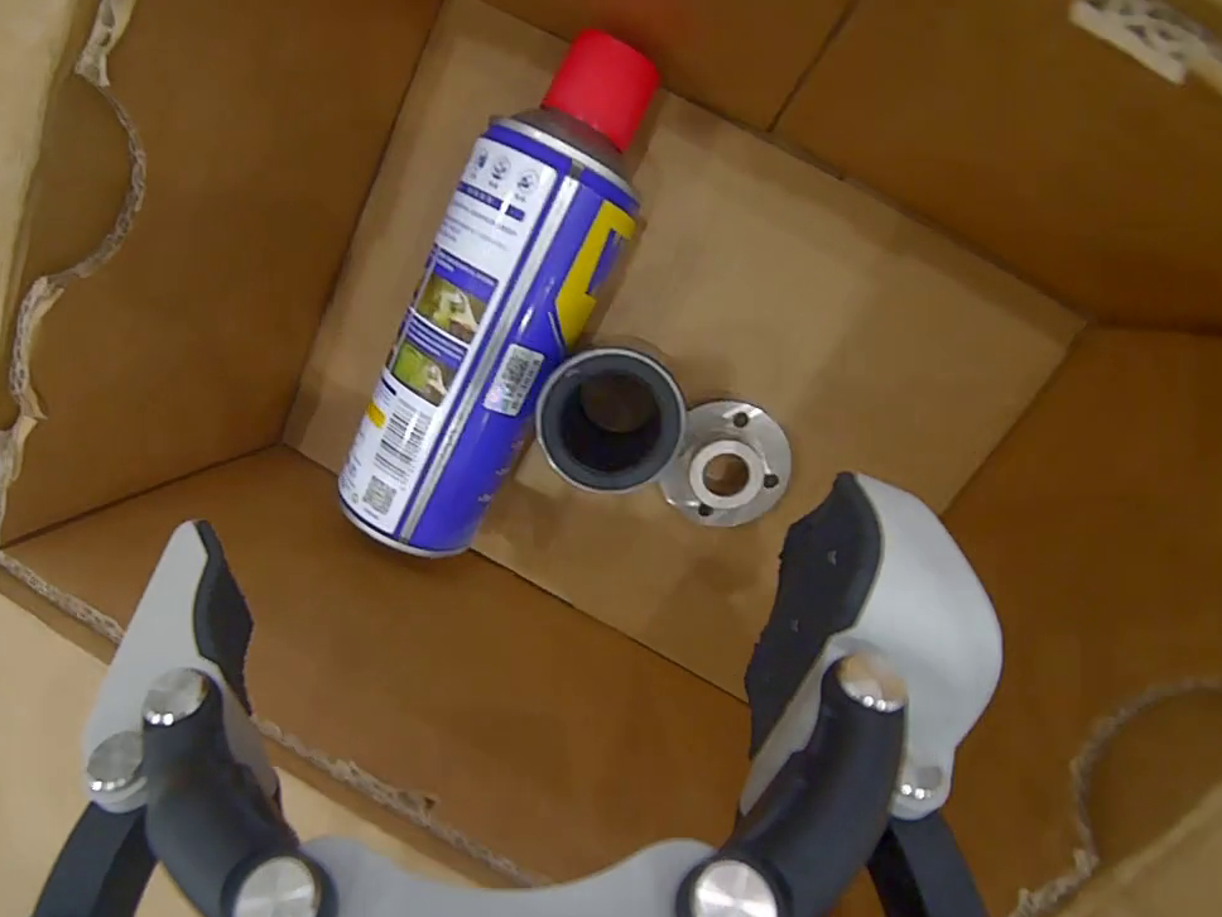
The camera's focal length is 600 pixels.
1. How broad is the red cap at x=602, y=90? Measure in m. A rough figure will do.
0.03 metres
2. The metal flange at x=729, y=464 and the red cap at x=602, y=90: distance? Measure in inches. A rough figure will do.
6 inches
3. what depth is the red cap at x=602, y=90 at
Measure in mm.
194 millimetres
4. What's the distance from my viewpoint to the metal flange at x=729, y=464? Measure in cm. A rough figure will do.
26 centimetres
